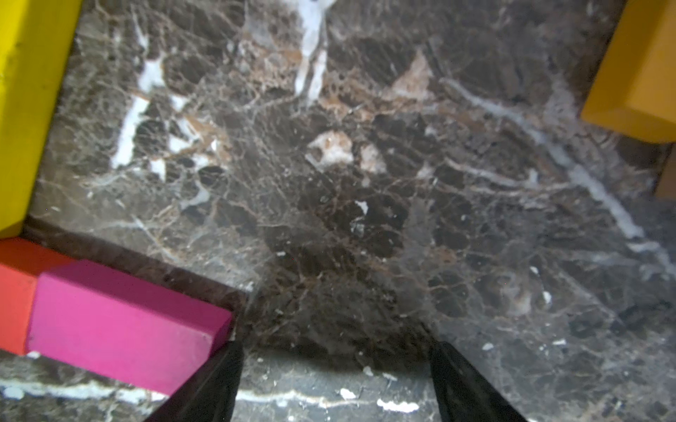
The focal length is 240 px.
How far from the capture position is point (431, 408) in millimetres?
102

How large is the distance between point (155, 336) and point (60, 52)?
93mm

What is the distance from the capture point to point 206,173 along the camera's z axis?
87 mm

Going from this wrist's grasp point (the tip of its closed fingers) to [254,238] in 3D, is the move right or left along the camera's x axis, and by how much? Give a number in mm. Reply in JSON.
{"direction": "left", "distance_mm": 31}

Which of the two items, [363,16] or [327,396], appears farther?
[327,396]

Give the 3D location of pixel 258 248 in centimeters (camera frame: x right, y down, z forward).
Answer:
(-2.9, 1.1, 9.1)

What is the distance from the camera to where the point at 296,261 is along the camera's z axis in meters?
0.092

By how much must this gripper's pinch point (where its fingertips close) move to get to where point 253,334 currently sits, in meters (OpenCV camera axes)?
(-0.033, -0.006, 0.001)

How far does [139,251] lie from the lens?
0.092 meters

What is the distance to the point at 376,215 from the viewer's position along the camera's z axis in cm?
8.9

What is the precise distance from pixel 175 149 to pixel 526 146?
12.7 cm

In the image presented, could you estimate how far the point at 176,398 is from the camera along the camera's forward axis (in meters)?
0.065

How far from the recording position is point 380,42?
0.081 meters

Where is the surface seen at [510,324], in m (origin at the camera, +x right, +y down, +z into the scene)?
(0.071, 0.040, 0.096)

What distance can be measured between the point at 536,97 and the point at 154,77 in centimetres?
13.4

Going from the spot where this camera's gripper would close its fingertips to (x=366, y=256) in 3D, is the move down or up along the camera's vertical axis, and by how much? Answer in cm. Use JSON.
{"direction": "up", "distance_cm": 3.6}

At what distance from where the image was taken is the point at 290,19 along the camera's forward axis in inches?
3.14

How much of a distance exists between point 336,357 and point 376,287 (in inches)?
1.29

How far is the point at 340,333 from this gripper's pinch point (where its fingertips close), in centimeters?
0.7

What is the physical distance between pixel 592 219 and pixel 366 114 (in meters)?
0.093

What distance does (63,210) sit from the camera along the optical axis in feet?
0.293

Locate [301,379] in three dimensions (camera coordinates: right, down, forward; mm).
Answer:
(-14, 64, 100)

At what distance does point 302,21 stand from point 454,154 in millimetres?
68
